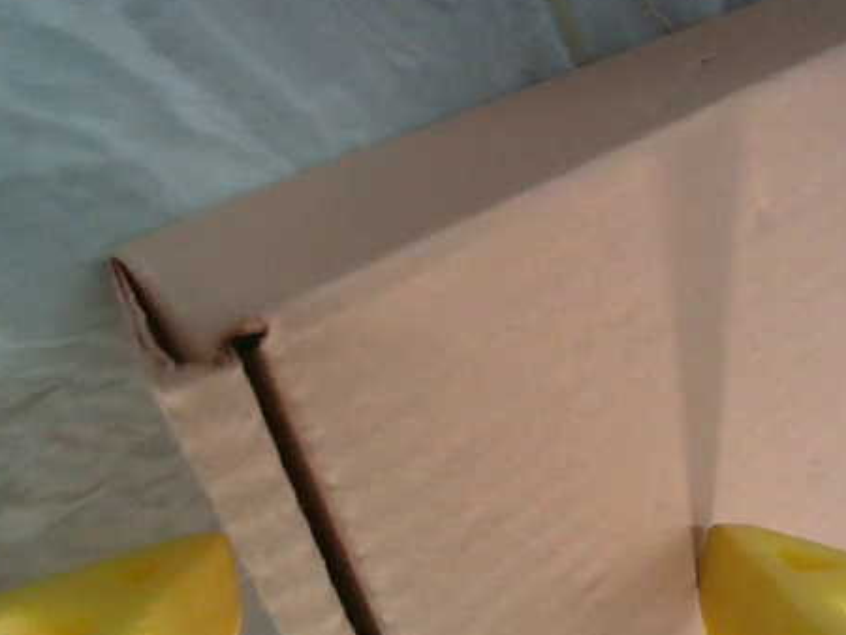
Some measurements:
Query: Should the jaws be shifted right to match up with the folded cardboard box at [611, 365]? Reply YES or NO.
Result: YES
